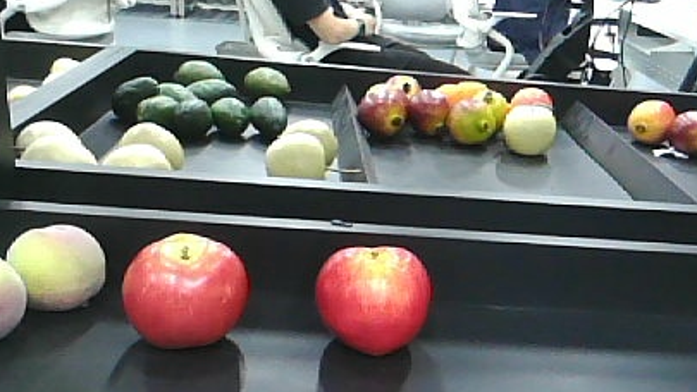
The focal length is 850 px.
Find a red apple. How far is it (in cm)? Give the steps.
Pixel: (185, 286)
Opposite edges: (123, 291), (248, 291)
Apparent size = 248 − 123 = 125 px
Physical size ≈ 10.0 cm
Distance = focal length × physical size / apparent size = 850 × 10.0 / 125 = 68.0 cm
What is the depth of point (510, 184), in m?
1.240
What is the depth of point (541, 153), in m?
1.403
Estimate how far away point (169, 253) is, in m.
0.700
